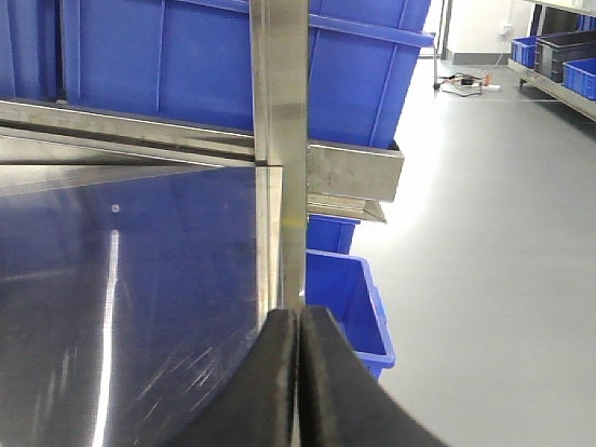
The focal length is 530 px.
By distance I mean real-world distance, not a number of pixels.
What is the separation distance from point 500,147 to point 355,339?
229.3 cm

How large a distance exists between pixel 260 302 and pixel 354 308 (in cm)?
90.3

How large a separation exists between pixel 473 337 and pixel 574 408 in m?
0.322

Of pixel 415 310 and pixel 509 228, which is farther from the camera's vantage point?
pixel 509 228

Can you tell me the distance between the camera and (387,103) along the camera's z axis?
0.721m

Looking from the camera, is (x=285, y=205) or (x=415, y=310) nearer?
(x=285, y=205)

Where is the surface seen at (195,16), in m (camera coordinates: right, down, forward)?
(-0.126, -0.256, 0.658)

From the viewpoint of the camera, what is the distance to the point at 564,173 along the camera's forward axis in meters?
2.734

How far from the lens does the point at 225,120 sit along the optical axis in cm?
72.1

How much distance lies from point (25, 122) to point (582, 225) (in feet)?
7.167

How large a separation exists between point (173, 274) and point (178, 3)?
38.8 cm

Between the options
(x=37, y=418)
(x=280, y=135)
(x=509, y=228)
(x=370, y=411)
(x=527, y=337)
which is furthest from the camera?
(x=509, y=228)

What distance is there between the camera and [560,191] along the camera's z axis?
8.357 feet

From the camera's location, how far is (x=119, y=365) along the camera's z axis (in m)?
0.322

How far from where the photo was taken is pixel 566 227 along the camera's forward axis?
222.6 cm

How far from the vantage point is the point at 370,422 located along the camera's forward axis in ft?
0.245

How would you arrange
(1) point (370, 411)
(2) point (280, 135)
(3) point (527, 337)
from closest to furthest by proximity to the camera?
(1) point (370, 411)
(2) point (280, 135)
(3) point (527, 337)

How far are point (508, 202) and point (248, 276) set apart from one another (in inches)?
88.79

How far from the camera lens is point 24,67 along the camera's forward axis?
68.8 centimetres

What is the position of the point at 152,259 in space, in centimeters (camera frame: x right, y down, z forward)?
(-11.9, 3.0, 44.0)

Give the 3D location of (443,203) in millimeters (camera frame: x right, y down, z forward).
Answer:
(659, -91, 2429)

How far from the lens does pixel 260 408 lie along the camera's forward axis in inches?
3.04

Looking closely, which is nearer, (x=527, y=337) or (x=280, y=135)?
(x=280, y=135)
